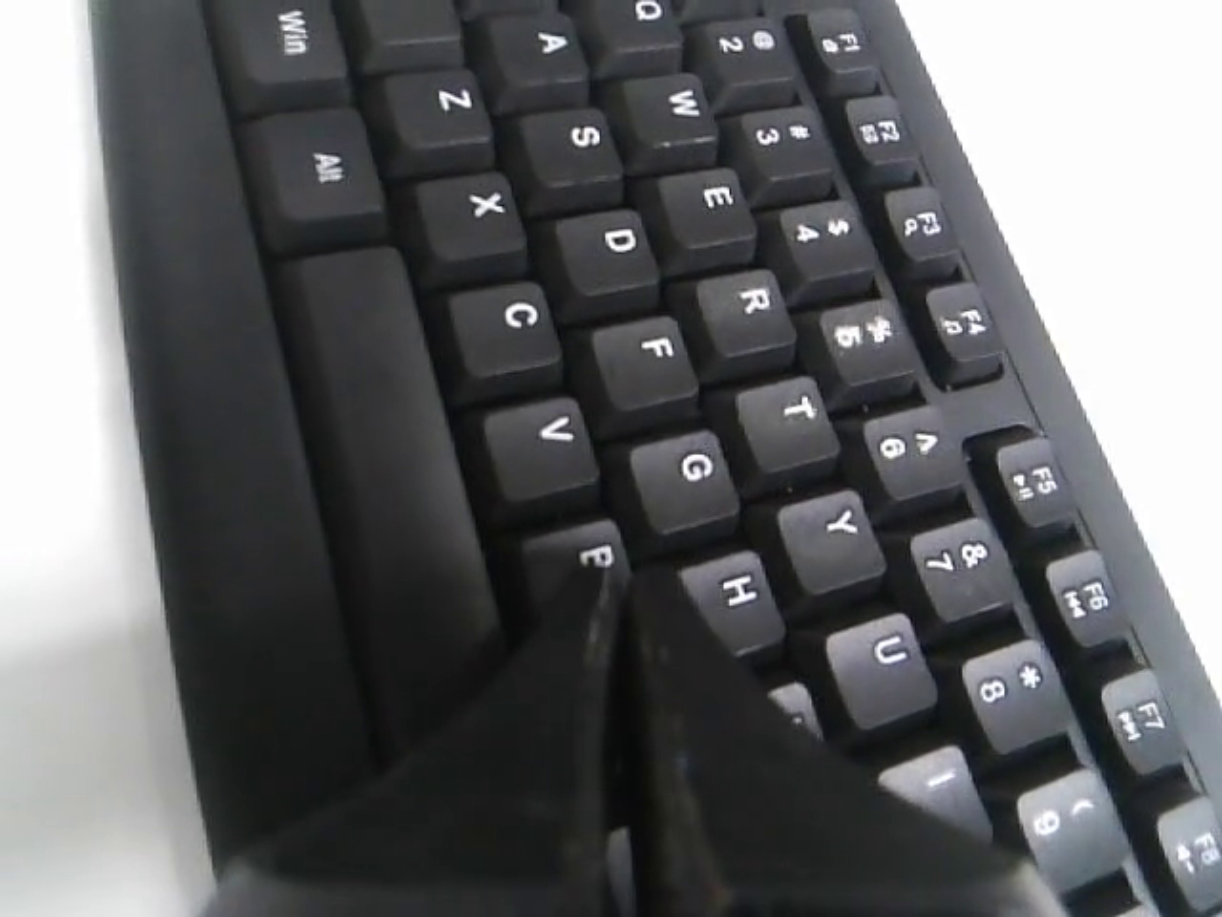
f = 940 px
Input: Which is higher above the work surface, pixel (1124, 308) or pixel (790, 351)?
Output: pixel (790, 351)
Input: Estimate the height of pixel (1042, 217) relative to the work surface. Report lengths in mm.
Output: 0
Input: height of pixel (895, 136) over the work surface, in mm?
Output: 23
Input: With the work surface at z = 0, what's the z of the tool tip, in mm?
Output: 27
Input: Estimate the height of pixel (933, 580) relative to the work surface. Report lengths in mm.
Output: 25
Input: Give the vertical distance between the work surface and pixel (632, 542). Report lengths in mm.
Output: 20
